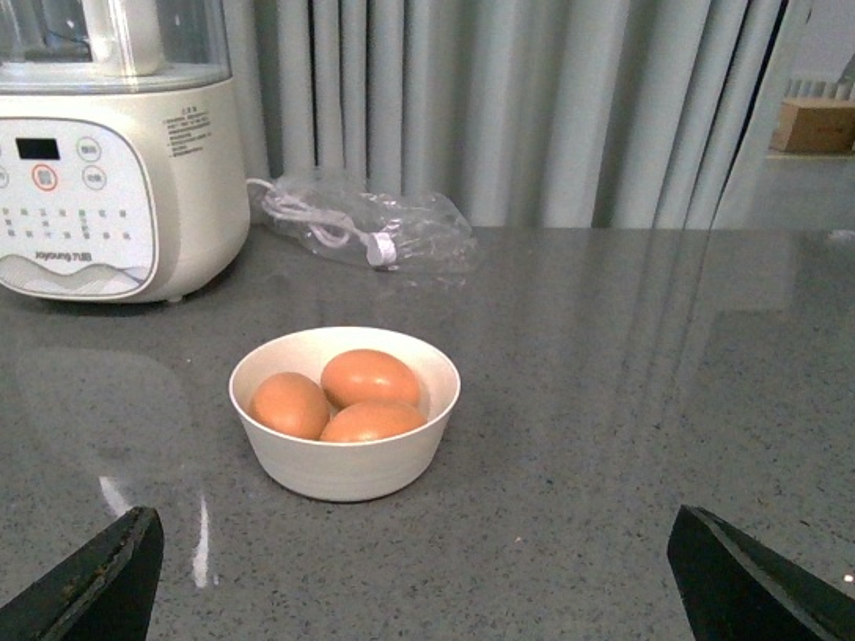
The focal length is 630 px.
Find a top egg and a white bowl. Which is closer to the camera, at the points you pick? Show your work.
Top egg: at (357, 376), depth ≈ 34.4 cm
White bowl: at (343, 472), depth ≈ 28.8 cm
Depths: 28.8 < 34.4
Closer to the camera: white bowl
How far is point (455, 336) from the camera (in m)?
0.470
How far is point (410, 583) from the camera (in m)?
0.266
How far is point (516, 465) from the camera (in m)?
0.335
